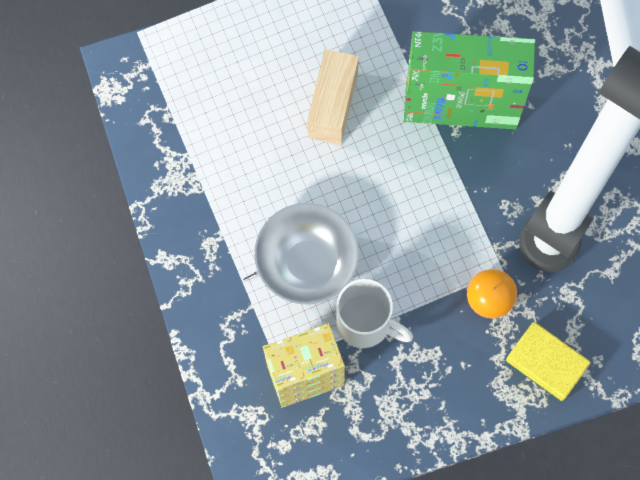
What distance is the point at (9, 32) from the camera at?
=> 3.12 m
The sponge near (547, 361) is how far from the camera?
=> 2.26 m
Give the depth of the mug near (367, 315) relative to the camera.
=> 2.32 m
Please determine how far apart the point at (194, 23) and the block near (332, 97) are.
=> 0.26 m
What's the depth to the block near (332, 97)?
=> 2.31 m
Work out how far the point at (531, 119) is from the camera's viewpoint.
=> 2.39 m
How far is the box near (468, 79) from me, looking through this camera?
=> 2.19 m
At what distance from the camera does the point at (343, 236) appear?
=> 2.32 m
